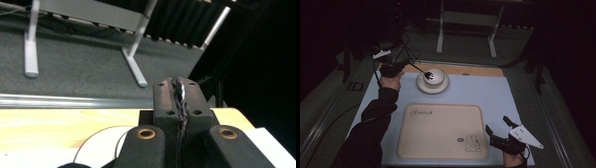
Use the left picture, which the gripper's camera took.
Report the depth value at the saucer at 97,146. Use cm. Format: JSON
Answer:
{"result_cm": 31.7}
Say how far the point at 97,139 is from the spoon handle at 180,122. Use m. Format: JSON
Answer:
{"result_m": 0.259}
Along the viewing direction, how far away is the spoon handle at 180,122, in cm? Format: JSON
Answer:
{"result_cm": 8.2}
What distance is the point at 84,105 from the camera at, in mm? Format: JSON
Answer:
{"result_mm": 1281}
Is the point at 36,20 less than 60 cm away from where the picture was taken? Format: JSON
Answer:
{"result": false}
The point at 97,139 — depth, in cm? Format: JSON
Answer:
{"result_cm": 31.9}
